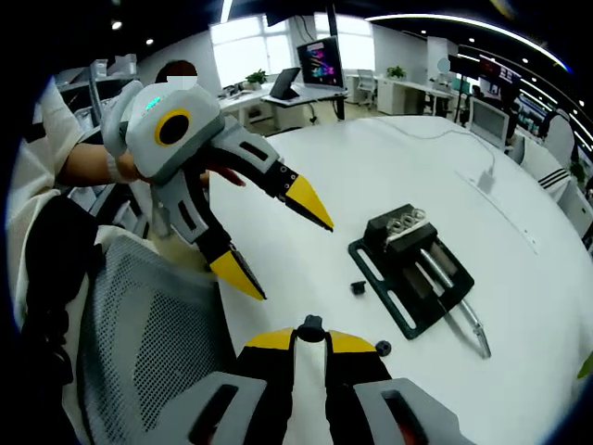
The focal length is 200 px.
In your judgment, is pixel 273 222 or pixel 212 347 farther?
pixel 273 222

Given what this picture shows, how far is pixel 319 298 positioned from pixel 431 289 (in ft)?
0.441

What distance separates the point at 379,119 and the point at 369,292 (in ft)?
2.404

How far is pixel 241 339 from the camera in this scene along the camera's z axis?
7.80 inches

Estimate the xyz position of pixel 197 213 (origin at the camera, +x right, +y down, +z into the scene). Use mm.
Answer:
(-81, -17, 130)

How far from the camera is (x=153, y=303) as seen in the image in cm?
16.0

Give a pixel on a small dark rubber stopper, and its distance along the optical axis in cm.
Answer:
(310, 324), 11.6 cm

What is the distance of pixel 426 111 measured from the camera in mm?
2914

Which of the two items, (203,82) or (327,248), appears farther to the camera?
(203,82)

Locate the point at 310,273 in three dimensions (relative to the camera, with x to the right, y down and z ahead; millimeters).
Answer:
(6, 48, 250)

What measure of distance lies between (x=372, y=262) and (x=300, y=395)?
0.184 m

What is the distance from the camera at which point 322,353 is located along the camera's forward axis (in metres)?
0.182

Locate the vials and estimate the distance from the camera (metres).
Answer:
(400, 223), 0.222 metres

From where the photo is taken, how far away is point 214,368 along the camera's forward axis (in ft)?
0.573

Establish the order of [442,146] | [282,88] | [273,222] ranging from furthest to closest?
[282,88], [442,146], [273,222]

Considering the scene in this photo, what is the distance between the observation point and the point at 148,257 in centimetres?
17.2

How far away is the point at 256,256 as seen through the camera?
10.83 inches

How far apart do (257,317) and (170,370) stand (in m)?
0.125

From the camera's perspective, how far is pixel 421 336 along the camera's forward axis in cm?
17.6
